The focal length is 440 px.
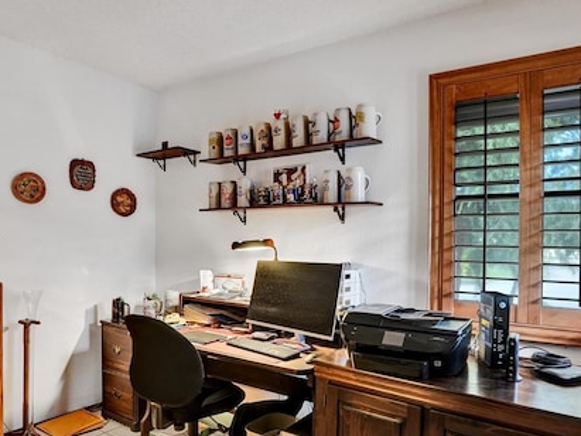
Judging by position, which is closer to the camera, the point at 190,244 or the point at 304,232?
the point at 304,232

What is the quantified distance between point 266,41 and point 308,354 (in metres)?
1.95

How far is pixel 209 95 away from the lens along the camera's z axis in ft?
11.4

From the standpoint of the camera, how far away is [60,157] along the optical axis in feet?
10.2

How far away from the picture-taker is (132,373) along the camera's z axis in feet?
7.32

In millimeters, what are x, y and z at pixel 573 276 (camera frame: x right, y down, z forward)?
(1321, 279, 2126)

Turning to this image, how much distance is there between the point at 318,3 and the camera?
241 centimetres

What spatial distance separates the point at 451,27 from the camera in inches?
98.6

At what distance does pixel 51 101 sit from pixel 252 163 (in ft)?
4.86

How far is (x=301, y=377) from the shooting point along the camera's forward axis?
2.09 metres

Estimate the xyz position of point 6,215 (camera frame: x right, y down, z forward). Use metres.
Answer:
(-1.87, -0.01, 2.79)

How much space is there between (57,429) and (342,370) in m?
2.19

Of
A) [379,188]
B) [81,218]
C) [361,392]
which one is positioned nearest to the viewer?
[361,392]

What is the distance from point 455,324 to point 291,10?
1.84 metres

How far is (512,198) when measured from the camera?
2.28m

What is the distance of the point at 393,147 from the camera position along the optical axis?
263 centimetres

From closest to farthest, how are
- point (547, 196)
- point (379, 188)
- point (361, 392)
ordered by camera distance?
point (361, 392) < point (547, 196) < point (379, 188)

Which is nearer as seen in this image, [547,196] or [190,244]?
[547,196]

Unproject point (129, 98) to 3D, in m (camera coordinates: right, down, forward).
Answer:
(-1.34, -0.98, 3.61)

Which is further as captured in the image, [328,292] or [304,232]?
[304,232]

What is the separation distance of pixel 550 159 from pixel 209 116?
2.33 meters

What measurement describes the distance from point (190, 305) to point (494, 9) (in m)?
2.57

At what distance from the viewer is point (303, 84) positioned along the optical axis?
2.99m
